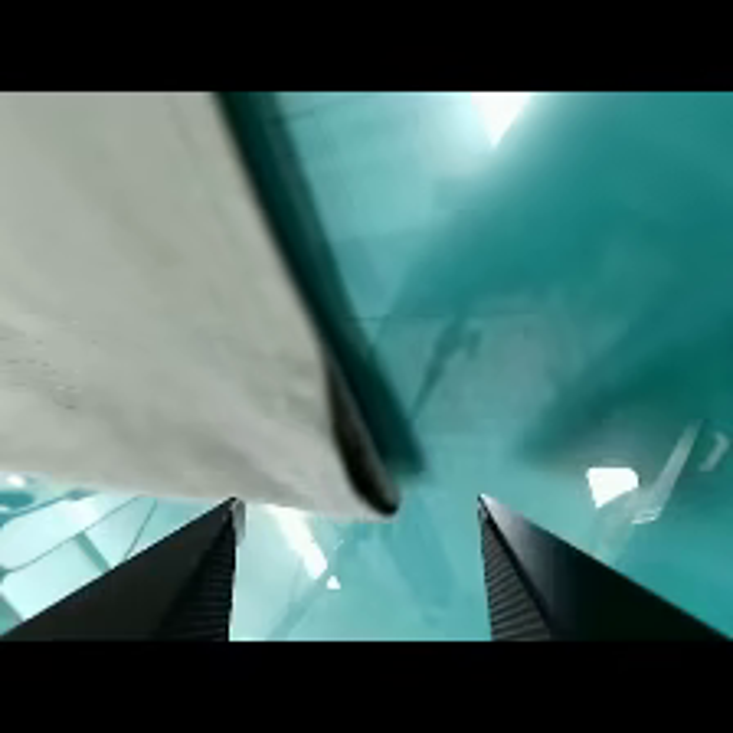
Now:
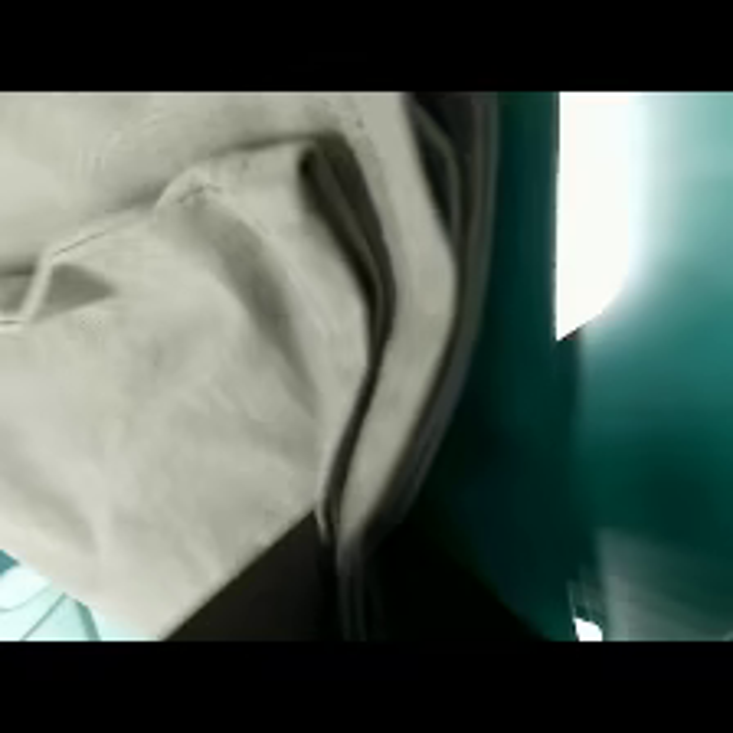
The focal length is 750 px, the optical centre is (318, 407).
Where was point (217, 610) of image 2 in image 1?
on the gripper
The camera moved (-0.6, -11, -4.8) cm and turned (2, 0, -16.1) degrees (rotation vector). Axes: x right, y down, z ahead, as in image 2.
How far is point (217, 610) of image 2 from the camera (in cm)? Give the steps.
Match in image 1: it moves with the camera, so can't triangulate
Estimated depth ~ 11.3 cm
